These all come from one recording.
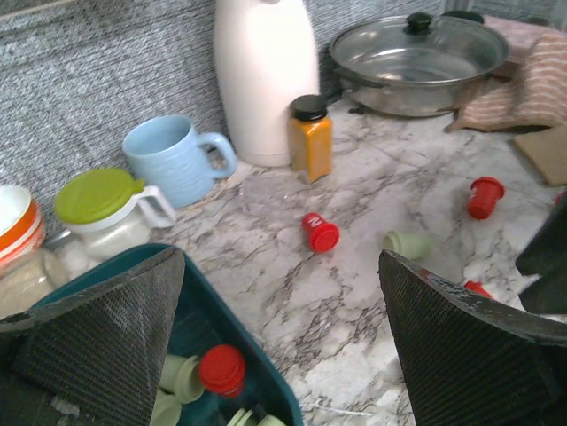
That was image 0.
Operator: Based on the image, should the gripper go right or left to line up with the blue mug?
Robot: Left.
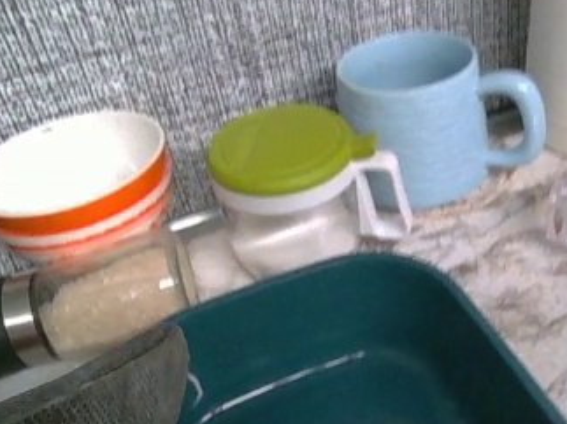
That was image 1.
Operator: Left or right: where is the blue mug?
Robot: Right.
